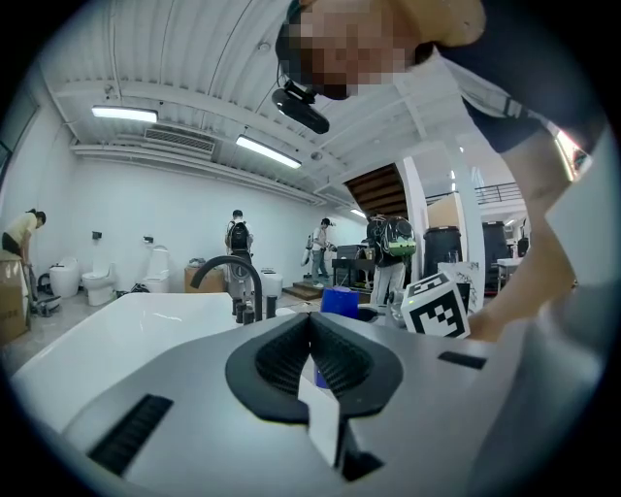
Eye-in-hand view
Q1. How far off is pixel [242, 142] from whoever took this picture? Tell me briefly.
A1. Looking through the camera, pixel [242, 142] is about 1.73 m away.

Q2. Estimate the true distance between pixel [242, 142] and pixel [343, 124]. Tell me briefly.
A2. The estimated distance from pixel [343, 124] to pixel [242, 142] is 1.50 m.

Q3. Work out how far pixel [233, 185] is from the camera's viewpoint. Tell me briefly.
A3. The depth of pixel [233, 185] is 2.87 m.

